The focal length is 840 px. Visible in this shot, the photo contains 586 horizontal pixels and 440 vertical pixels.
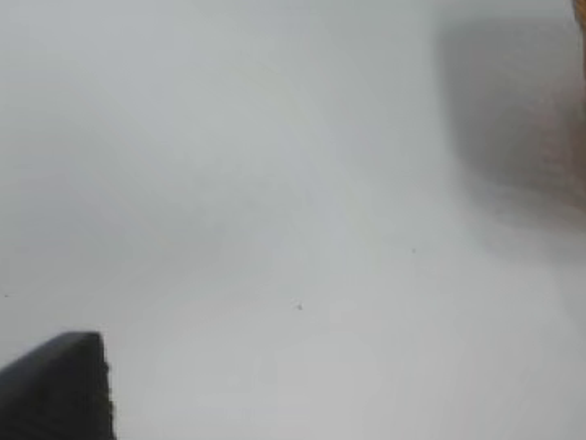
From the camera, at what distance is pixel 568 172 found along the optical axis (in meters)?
0.475

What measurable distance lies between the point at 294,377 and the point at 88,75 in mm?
245

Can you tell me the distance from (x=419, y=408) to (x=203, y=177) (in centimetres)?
18.1

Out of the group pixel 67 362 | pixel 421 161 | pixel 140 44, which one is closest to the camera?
pixel 67 362

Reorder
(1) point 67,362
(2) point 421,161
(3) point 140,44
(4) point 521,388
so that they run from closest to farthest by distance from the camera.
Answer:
(1) point 67,362 → (4) point 521,388 → (2) point 421,161 → (3) point 140,44

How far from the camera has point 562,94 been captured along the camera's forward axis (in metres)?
0.514

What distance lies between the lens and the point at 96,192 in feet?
1.562

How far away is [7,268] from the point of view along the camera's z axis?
0.447m

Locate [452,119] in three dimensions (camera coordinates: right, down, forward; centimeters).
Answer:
(9.7, -6.2, 50.4)

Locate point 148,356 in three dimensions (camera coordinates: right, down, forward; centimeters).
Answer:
(-6.8, 6.5, 41.2)

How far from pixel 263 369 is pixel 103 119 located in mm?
194

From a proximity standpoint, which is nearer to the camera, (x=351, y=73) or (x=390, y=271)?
(x=390, y=271)

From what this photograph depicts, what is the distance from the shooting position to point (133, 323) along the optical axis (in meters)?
0.423

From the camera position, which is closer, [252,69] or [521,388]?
[521,388]

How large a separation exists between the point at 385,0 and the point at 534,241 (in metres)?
0.218

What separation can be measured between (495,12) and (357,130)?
0.149m

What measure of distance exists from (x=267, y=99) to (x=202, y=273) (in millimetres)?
131

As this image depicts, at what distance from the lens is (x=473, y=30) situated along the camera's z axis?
55.5 centimetres

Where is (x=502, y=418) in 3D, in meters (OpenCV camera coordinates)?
(0.097, 0.092, 0.384)

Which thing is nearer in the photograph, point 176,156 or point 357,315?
point 357,315

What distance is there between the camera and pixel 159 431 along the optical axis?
0.388 metres

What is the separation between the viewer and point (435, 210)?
46.2 centimetres

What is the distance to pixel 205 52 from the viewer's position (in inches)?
21.48
